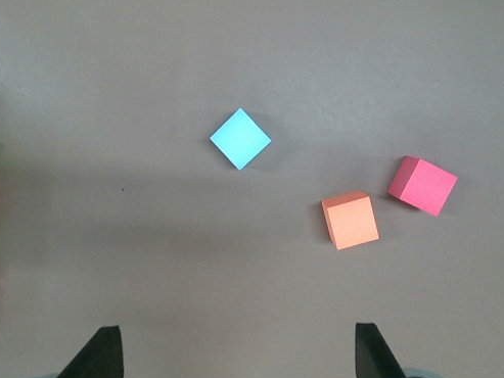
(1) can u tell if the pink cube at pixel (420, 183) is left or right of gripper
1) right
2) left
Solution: 1
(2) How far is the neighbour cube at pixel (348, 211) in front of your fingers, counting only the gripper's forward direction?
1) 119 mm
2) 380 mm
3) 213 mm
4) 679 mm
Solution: 2
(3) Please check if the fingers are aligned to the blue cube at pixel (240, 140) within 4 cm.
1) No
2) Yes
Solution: 1
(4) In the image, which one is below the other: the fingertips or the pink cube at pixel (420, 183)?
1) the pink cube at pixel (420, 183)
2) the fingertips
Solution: 2
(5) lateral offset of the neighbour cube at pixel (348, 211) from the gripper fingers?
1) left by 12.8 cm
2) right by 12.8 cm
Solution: 2
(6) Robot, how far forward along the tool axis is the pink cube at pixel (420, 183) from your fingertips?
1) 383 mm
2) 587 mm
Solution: 1
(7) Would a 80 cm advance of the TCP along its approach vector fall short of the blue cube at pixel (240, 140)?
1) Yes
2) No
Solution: 2
